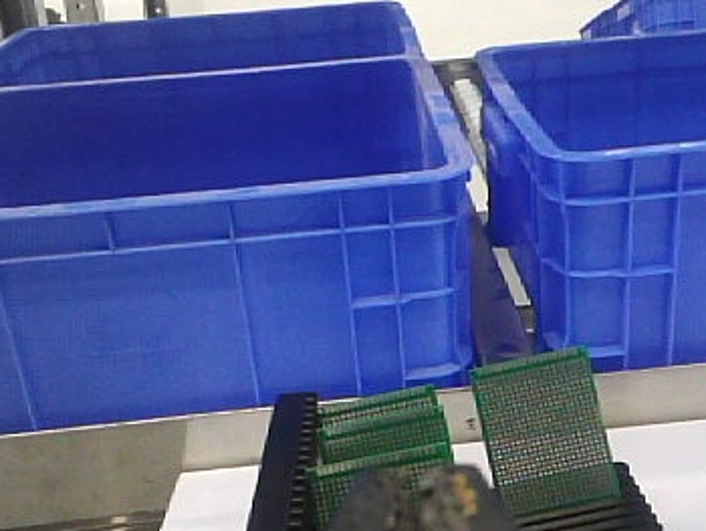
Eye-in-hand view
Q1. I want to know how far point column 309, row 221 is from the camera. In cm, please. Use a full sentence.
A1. Relative to the camera, point column 309, row 221 sits at a depth of 57.9 cm.

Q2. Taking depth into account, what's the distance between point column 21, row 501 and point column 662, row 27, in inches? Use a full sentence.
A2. Going straight from point column 21, row 501 to point column 662, row 27 covers 60.9 in.

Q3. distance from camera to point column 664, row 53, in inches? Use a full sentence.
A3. The camera sees point column 664, row 53 at a depth of 33.2 in.

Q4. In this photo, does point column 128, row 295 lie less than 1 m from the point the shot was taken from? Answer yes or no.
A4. Yes.

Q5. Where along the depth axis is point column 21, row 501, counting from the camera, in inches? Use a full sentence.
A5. The estimated depth of point column 21, row 501 from the camera is 25.2 in.

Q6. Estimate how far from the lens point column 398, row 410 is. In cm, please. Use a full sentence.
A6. Looking through the camera, point column 398, row 410 is about 48.0 cm away.

